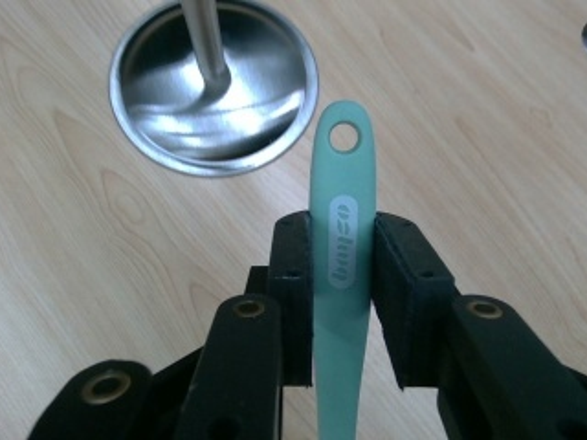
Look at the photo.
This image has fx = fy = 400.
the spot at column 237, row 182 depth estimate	27.3 centimetres
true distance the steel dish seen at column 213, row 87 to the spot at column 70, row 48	10.7 centimetres
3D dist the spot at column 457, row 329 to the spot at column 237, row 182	22.1 centimetres
